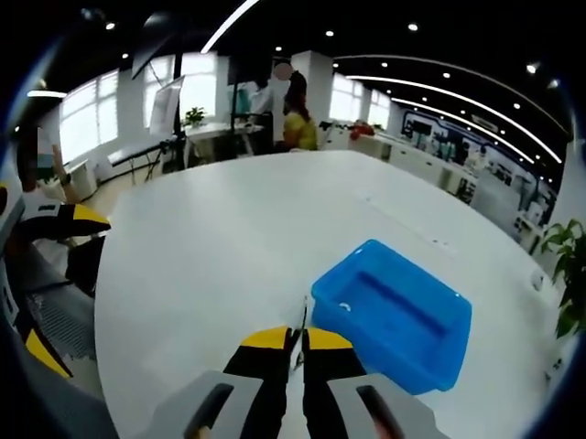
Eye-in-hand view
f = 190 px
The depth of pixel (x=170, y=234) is 28.5 cm.
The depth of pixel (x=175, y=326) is 16.2 cm.
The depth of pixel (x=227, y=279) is 22.8 cm.
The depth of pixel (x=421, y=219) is 42.2 cm.
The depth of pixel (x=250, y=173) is 54.8 cm.
